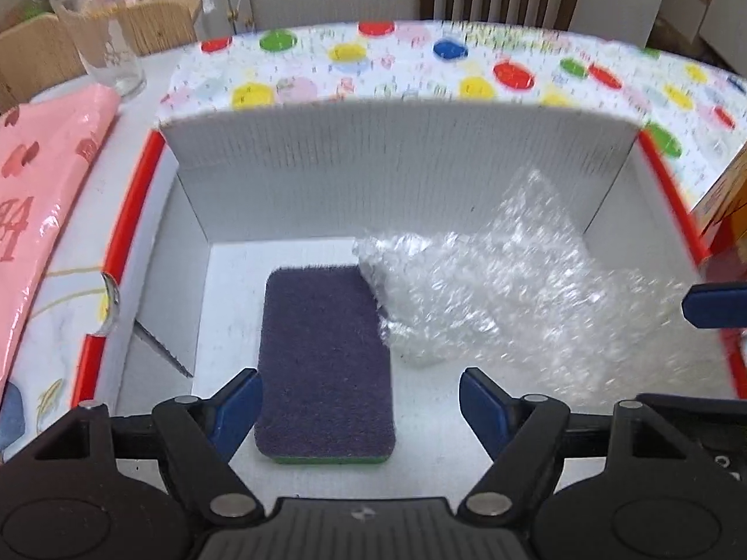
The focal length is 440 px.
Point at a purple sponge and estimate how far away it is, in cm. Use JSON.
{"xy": [325, 372], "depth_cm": 21.2}
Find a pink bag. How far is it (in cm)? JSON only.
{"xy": [11, 200], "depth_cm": 30.5}
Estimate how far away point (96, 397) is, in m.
0.14
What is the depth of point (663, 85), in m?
0.41
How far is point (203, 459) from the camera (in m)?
0.07
